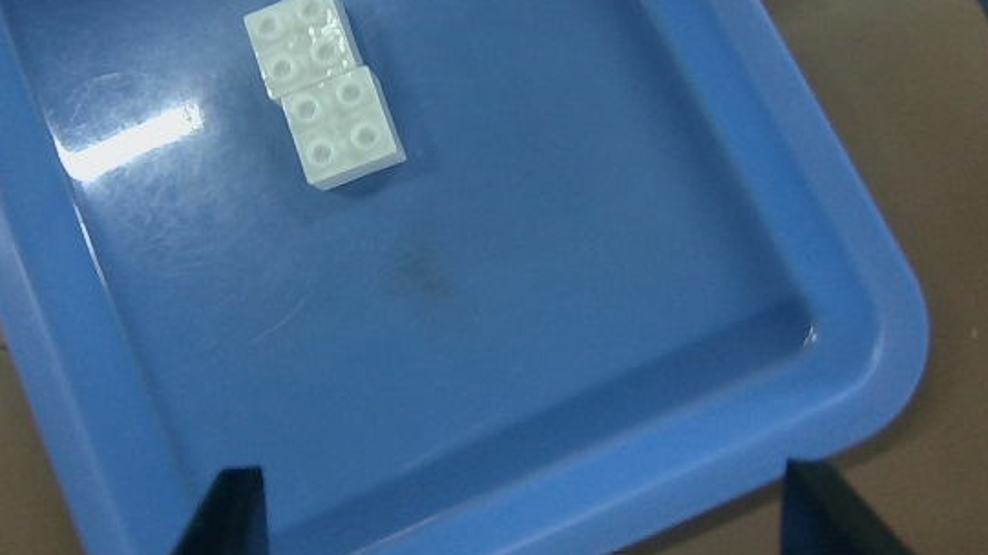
- Going 0.33 metres along the direction the fingers point: short of the rectangular blue plastic tray located at 495,358 still? Yes or no?
= No
- Which way and how far, horizontally and vertically, to line the fingers up with the block located at 336,117? Answer in metres. Just the number. Count left and up as positive.
= [+0.055, +0.063]
- Camera-to-block located at 336,117 range? Answer in metres. Just the number.
= 0.303
